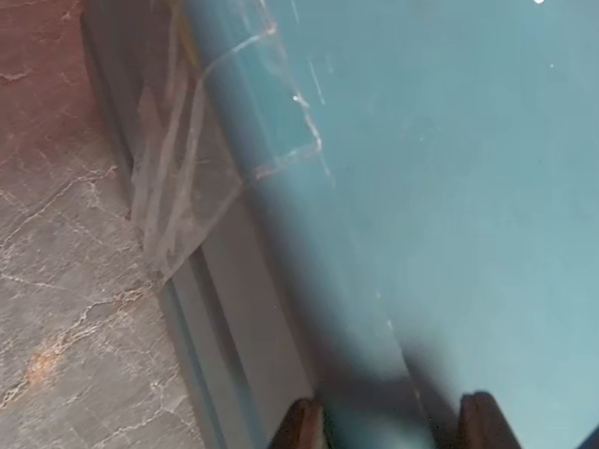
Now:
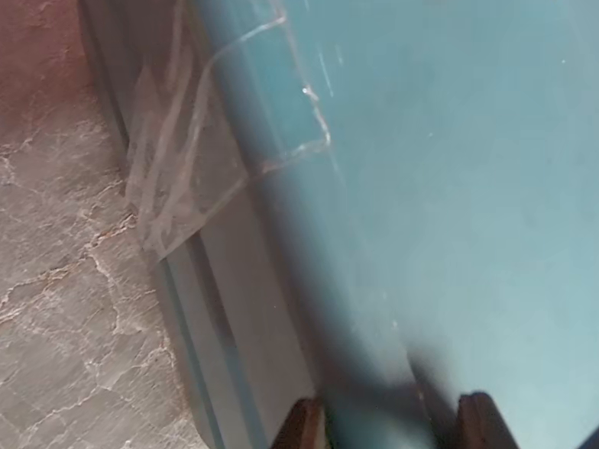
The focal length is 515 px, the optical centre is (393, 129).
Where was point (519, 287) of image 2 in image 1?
moved
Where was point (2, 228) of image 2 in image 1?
[85, 249]
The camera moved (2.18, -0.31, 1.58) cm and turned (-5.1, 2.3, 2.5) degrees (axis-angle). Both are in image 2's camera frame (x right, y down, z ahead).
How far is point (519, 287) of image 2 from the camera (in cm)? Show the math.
In image 1: it moved, so can't triangulate
Depth ≈ 11.5 cm
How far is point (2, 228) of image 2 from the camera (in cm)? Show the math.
In image 1: (85, 249)
Lens distortion: small, but non-square pixels can throw off triangulation
Depth ≈ 25.2 cm
